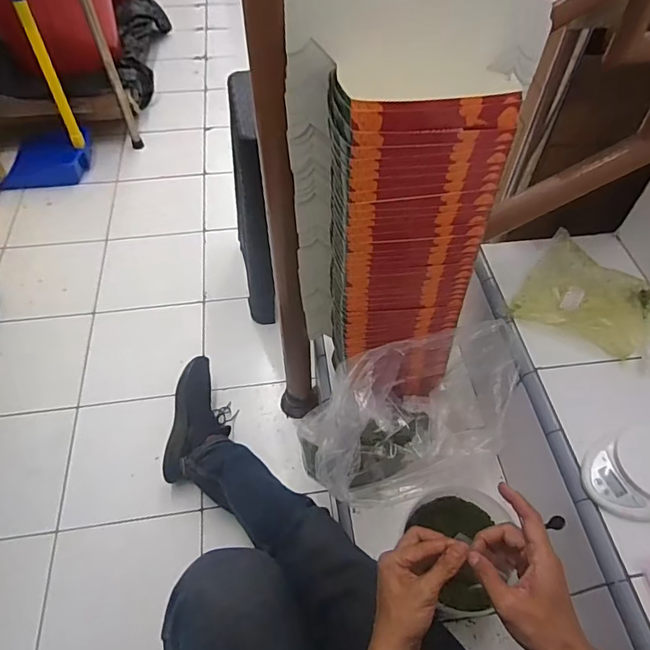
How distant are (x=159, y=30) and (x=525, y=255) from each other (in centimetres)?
233.3

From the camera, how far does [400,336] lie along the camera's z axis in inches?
30.71

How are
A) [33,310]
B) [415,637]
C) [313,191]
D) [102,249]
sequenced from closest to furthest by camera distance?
[415,637]
[313,191]
[33,310]
[102,249]

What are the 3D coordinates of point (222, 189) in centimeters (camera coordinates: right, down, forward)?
(-34.8, -45.6, 167.5)

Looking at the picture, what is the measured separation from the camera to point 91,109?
1.798 metres

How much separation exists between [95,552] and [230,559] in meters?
0.668

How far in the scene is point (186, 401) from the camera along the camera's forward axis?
1007mm

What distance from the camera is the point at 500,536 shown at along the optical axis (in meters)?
0.454

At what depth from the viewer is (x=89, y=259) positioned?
1466 mm

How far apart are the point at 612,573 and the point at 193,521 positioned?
0.830 meters

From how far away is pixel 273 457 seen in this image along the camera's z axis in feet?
3.305

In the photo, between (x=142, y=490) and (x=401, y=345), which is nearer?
(x=401, y=345)

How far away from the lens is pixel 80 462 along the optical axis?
1.056m

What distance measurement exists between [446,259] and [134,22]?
2.352m

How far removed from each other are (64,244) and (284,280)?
1005mm

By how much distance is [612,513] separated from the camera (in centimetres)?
53.4

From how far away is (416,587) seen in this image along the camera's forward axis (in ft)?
1.440

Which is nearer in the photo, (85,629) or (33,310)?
(85,629)

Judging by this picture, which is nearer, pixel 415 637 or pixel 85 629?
pixel 415 637

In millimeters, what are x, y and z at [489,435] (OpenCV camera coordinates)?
(258, 174, 694)

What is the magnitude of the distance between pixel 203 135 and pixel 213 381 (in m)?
1.140

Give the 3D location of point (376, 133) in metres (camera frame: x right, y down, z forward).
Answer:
(0.052, -0.183, 0.470)

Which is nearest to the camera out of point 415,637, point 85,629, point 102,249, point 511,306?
point 415,637
